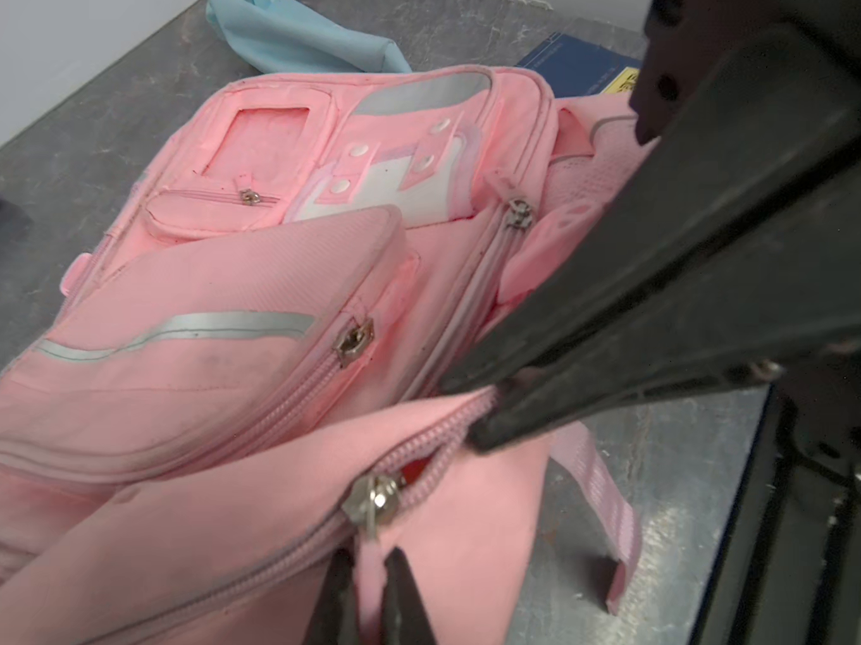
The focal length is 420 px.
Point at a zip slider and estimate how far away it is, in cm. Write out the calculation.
Location: (371, 506)
Opposite edges: (354, 523), (394, 475)
Apparent size = sqrt((394 - 354)^2 + (523 - 475)^2) = 62 px
True size: about 1.1 cm
Distance from the camera = focal length * true size / apparent size = 420 * 1.1 / 62 = 7.5 cm
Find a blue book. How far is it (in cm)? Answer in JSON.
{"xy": [578, 66], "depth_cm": 41.5}
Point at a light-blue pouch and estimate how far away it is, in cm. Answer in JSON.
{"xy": [274, 31], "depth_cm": 42.0}
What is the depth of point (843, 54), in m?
0.06
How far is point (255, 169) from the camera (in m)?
0.32
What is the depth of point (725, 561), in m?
0.23
